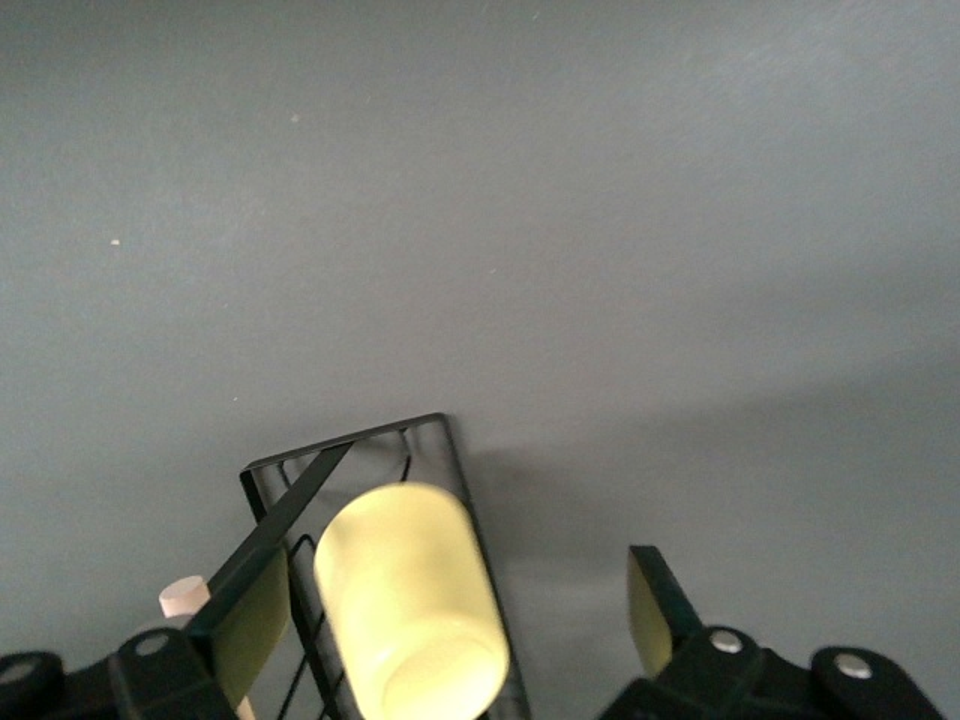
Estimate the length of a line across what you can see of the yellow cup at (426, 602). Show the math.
Physical span ≈ 6.6 cm
Edges: (333, 633), (489, 583)
Apparent span = √((489 − 333)² + (633 − 583)²) = 164 px
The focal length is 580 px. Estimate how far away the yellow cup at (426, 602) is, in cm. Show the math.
Depth = focal length × physical span / apparent span = 580 × 6.6 / 164 = 23.3 cm
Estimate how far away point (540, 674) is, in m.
0.383
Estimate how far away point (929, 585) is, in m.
0.361
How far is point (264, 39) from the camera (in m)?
0.308
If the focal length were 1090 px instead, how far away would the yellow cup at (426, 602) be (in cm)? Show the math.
Depth = focal length × physical span / apparent span = 1090 × 6.6 / 164 = 43.9 cm
